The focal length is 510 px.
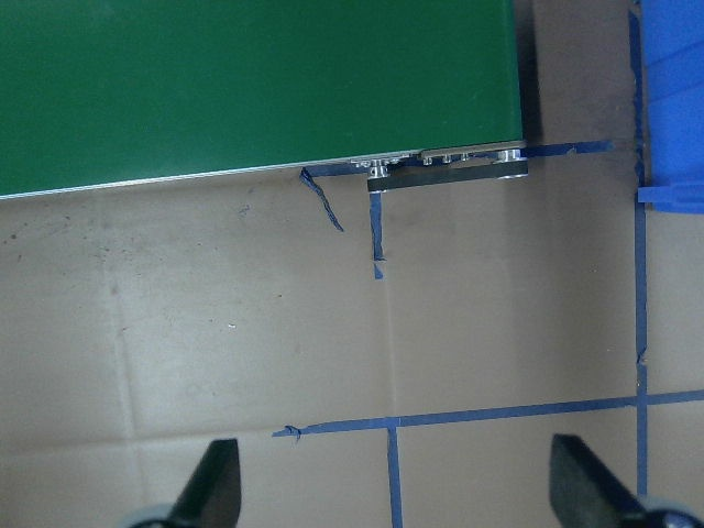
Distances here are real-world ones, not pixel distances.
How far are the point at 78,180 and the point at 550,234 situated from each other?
0.39 m

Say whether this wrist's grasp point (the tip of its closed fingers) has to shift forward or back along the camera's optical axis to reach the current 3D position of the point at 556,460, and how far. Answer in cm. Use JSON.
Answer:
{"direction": "back", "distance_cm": 2.0}

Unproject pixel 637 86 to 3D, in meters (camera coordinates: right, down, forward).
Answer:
(0.248, -0.156, 0.446)

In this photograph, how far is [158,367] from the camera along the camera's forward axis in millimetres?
475

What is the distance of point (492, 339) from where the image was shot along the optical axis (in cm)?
47.3

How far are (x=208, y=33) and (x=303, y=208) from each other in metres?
0.16

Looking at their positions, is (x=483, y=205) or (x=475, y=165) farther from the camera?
(x=483, y=205)

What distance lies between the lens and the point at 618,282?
0.47 meters

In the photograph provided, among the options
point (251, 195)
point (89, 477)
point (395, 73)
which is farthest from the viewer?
point (89, 477)

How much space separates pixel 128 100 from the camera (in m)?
0.38

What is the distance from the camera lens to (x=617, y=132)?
45.1cm

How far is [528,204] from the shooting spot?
458 millimetres

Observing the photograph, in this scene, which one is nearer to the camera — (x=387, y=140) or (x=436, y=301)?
(x=387, y=140)

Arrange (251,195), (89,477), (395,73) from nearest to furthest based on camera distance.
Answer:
(395,73)
(251,195)
(89,477)

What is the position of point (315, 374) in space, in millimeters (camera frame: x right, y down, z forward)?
(-36, 103, 477)

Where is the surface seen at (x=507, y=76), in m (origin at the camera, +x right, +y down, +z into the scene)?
(0.114, -0.139, 0.379)

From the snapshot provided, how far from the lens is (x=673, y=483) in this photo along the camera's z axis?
491 mm

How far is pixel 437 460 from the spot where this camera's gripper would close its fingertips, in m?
0.36

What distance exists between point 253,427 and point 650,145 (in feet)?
1.44

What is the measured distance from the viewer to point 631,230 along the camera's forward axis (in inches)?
18.16

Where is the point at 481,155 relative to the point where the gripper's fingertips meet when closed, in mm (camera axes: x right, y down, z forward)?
(85, -140, 229)

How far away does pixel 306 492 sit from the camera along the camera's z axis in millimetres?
490

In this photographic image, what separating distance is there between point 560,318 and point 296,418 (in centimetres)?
26.2

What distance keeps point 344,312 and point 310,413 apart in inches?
3.98

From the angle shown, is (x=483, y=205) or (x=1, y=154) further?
(x=483, y=205)

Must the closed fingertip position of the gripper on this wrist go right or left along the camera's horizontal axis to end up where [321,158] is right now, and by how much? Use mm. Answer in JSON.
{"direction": "left", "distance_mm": 36}

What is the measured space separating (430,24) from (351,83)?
71 mm
